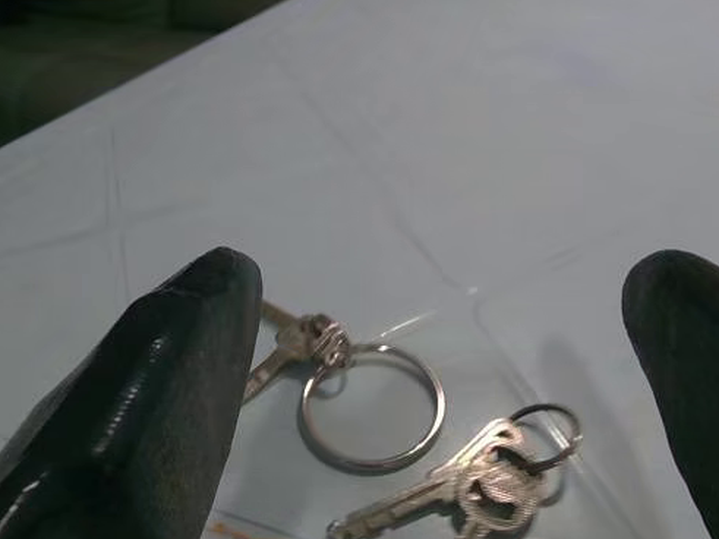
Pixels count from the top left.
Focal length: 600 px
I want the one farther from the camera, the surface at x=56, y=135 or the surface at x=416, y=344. The surface at x=56, y=135.
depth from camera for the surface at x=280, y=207 Approximately 10.3 in.
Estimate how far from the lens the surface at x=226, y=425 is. Approximately 3.3 in.
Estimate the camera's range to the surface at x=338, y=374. Approximately 7.2 in.
